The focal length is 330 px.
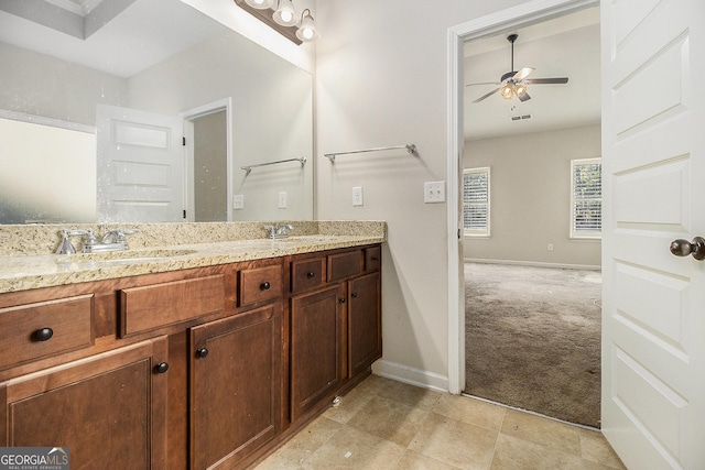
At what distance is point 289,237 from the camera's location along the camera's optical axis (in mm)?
2111

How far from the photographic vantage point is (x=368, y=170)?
2146 millimetres

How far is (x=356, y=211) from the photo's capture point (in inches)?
87.0

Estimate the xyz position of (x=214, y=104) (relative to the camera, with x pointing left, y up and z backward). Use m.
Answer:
(0.73, 0.70, -1.77)

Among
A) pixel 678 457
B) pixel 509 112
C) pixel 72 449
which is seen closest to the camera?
pixel 72 449

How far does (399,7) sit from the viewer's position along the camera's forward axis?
2.01m

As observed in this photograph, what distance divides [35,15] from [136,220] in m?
0.78

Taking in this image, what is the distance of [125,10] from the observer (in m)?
1.41

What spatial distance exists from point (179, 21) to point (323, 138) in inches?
40.3

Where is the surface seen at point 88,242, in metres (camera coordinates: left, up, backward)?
(0.98, -0.03, -1.24)

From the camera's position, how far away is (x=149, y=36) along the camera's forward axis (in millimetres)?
1489

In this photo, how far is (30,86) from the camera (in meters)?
1.15

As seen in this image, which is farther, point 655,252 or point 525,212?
point 525,212

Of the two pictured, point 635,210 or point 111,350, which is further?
point 635,210

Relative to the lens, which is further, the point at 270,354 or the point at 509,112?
the point at 509,112

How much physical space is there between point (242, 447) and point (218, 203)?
45.8 inches

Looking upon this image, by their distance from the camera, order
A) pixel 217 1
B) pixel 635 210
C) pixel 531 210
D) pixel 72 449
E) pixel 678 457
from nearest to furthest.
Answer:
pixel 72 449 → pixel 678 457 → pixel 635 210 → pixel 217 1 → pixel 531 210

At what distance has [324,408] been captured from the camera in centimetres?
171

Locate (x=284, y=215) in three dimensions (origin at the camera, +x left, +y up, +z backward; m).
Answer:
(0.44, 0.13, -2.18)

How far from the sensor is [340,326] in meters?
1.72

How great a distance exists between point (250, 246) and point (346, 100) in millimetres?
1240

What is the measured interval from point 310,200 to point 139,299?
154 cm

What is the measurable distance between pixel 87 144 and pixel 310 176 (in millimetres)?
1281
